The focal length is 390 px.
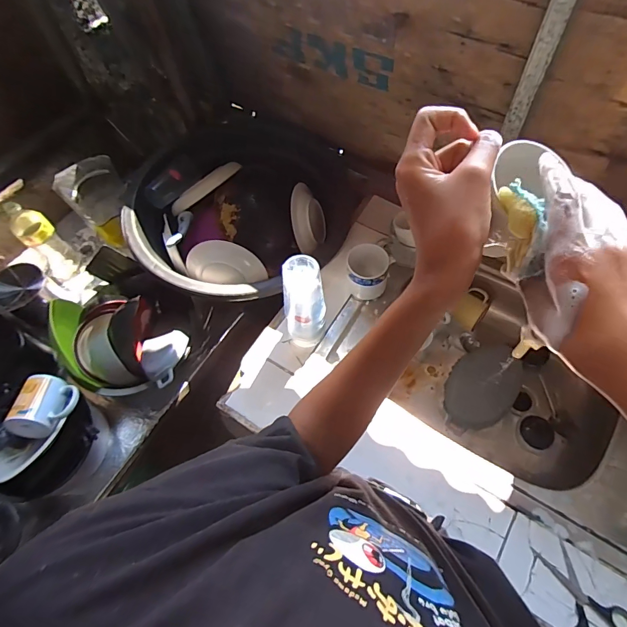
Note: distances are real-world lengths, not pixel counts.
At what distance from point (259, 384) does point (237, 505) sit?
55.4cm

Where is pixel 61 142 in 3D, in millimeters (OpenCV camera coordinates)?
(-746, -507, 1163)

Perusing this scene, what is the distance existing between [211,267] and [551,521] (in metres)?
0.804

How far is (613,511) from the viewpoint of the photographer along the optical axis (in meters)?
0.645

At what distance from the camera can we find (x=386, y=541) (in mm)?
286

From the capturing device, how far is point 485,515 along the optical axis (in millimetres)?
651

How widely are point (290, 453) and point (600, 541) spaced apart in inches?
24.70

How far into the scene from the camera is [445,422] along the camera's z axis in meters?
0.814

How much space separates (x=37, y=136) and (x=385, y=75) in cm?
98.6

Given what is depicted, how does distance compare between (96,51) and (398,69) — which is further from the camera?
(96,51)

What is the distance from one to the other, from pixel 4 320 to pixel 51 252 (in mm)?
255

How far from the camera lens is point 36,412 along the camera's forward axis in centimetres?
73.1

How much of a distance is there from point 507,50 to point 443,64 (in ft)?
0.357

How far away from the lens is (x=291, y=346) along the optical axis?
809 mm

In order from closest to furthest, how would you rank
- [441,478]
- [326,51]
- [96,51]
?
[441,478]
[326,51]
[96,51]

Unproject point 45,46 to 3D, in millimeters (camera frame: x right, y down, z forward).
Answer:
(-710, -709, 1043)

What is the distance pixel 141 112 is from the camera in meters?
1.274

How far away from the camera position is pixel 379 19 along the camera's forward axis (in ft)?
2.171

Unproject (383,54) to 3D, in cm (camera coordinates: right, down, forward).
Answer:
(12.7, -47.1, 71.5)

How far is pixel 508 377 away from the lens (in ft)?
2.695

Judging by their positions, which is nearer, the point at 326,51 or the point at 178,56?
the point at 326,51

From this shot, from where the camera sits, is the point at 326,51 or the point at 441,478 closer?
the point at 441,478

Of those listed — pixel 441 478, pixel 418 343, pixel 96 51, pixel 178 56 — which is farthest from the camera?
pixel 96 51
